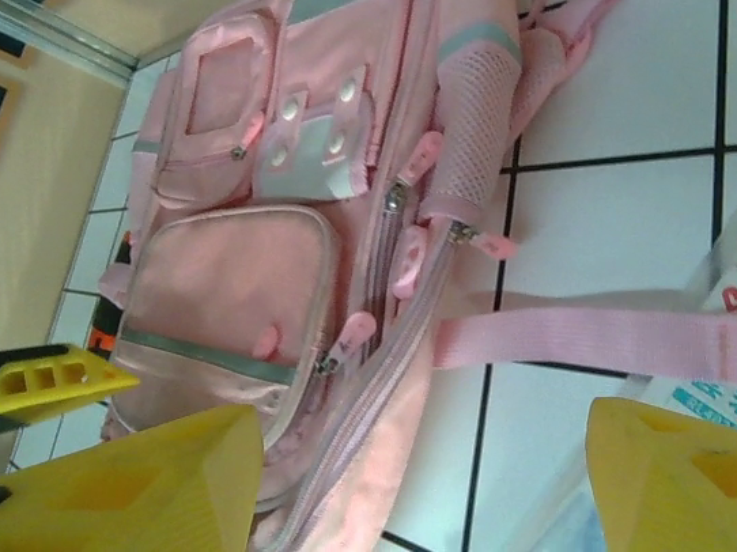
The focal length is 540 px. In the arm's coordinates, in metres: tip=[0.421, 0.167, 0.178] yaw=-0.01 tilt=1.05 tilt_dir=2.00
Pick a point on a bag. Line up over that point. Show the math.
Bag: at (299, 170)
Spot straight below the gripper: (669, 456)
Gap right in the picture ≈ -0.162 m
Gap up in the picture ≈ 0.166 m
Picture right, in the arm's axes = (cos(yaw), sin(yaw)) = (cos(-0.01), sin(-0.01)) = (1.000, -0.010)
Picture up, in the arm's axes = (-sin(yaw), cos(yaw)) = (0.010, 1.000)
Move = gap right × picture right + gap up × picture up = -0.162 × (1.000, -0.010) + 0.166 × (0.010, 1.000) = (-0.160, 0.168) m
Target = tip + move = (0.421, 0.167) + (-0.160, 0.168) = (0.261, 0.335) m
Length of the move = √((-0.160)² + 0.168²) = 0.232 m
Lined up to begin with (within 0.02 m)? 0.232 ≥ 0.02, so no
